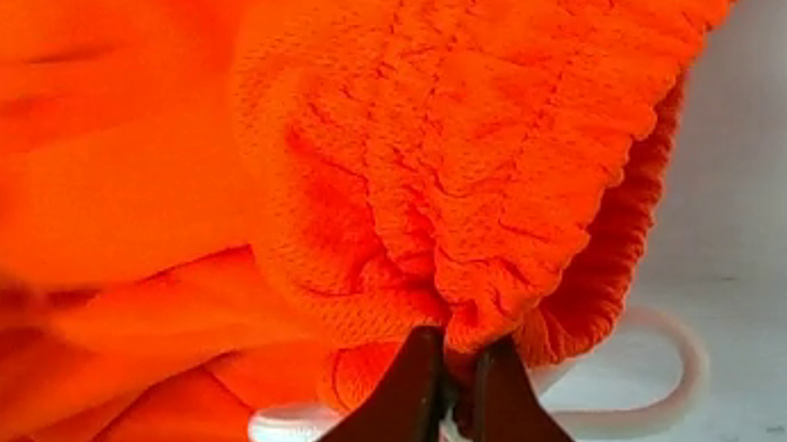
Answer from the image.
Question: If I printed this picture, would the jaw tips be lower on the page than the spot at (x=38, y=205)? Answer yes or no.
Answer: Yes

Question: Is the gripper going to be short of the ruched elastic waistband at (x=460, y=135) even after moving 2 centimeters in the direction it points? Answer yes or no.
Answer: Yes

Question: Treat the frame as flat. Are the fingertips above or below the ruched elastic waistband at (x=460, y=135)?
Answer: Below

